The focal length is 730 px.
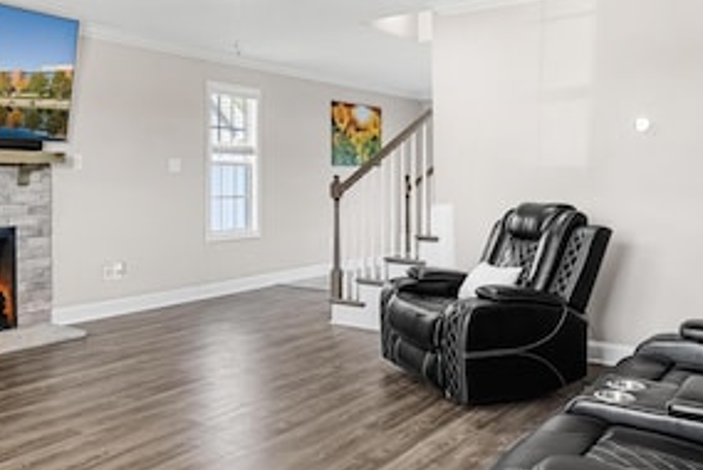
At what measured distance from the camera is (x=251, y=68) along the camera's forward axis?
7488 millimetres

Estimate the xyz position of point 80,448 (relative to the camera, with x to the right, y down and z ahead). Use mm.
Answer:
(-1216, 949, 3190)

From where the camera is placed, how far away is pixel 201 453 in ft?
10.5

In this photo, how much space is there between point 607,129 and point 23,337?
4.31 metres

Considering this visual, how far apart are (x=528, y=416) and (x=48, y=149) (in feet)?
13.3

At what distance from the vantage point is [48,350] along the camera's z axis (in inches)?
194

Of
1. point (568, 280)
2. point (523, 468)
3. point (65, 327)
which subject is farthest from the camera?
point (65, 327)

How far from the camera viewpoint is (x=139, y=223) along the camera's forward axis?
251 inches

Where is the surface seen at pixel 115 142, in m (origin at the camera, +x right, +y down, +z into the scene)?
(-2.07, -0.81, 6.06)

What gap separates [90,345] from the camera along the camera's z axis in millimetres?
5098

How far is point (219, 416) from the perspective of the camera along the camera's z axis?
145 inches

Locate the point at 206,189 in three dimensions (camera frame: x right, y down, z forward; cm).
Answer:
(-146, -46, 706)

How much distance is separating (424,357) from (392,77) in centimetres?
575

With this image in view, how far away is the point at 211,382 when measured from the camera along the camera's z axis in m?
4.29

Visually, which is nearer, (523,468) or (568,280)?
(523,468)

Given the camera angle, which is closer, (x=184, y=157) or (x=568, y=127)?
(x=568, y=127)

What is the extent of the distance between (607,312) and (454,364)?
155cm

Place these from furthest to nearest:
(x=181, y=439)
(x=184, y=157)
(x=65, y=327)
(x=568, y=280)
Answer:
1. (x=184, y=157)
2. (x=65, y=327)
3. (x=568, y=280)
4. (x=181, y=439)

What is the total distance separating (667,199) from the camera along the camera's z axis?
15.7 ft

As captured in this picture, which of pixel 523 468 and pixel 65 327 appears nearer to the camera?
pixel 523 468

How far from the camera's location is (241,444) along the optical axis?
334 cm

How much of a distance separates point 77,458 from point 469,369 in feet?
6.44

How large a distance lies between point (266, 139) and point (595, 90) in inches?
151
